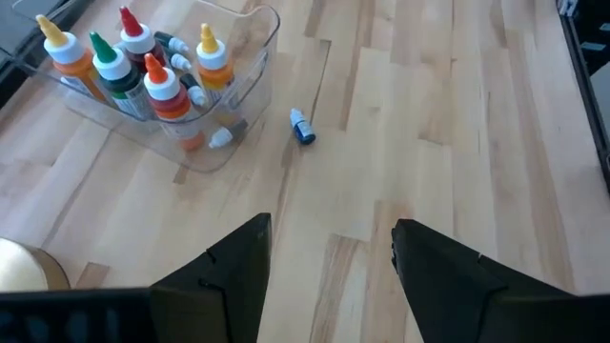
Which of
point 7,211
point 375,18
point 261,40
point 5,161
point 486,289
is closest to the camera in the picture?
point 486,289

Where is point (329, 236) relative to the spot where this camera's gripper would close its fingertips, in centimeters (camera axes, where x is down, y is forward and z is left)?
(4.5, 21.2, -1.2)

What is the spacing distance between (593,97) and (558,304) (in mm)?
559

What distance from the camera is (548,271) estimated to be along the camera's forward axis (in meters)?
0.319

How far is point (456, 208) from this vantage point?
345mm

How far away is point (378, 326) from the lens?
0.286 meters

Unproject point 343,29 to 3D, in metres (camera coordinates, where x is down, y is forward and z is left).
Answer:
(-0.223, 0.469, -0.055)

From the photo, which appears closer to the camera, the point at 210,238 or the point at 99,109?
the point at 210,238

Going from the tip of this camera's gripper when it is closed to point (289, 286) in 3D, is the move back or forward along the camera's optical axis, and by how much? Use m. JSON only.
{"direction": "forward", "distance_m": 0.187}

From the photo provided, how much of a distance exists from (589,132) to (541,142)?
77 millimetres

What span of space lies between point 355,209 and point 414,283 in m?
0.248

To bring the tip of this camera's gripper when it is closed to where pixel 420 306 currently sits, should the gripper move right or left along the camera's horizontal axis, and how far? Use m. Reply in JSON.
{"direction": "right", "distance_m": 0.022}

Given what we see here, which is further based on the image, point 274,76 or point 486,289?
point 274,76

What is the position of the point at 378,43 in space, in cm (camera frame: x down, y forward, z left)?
(-19.7, 46.0, -10.6)

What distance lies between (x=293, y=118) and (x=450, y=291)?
321mm

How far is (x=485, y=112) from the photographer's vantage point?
41.2 cm

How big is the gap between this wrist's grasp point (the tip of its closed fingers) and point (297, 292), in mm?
208

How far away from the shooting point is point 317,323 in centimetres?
28.3

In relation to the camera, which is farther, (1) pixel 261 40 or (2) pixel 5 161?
(1) pixel 261 40

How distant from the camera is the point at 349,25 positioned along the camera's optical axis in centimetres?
47.4

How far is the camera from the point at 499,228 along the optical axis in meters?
0.338

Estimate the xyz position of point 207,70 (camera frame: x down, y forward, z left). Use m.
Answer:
(-0.107, 0.312, 0.102)

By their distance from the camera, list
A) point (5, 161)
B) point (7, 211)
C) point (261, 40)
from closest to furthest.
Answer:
point (7, 211) → point (5, 161) → point (261, 40)

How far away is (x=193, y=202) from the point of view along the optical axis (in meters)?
0.328

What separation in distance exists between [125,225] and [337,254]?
0.716 feet

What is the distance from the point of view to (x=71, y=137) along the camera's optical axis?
1.158 ft

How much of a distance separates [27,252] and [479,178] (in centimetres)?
46.3
